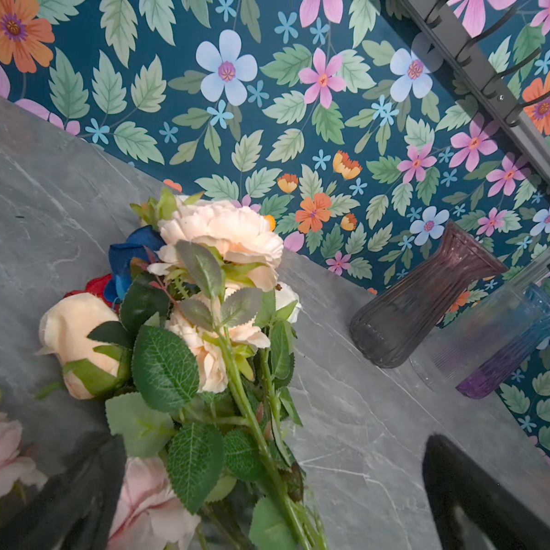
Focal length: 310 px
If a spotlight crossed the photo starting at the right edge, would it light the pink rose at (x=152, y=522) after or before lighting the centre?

after

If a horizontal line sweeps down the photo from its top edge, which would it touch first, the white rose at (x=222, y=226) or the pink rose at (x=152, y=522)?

the white rose

